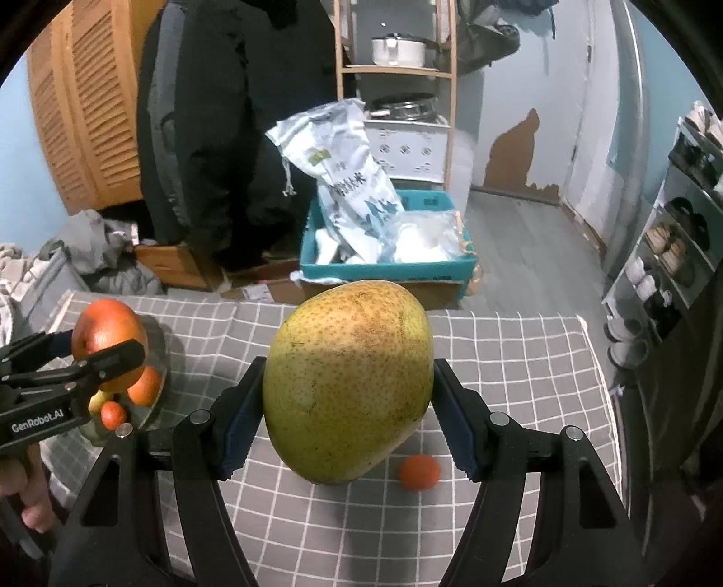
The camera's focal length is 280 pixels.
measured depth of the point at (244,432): 3 inches
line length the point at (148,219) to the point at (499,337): 50 inches
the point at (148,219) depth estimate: 36 inches
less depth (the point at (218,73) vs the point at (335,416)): the point at (335,416)
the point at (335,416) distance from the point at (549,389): 15 inches
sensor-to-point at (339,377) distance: 3 inches
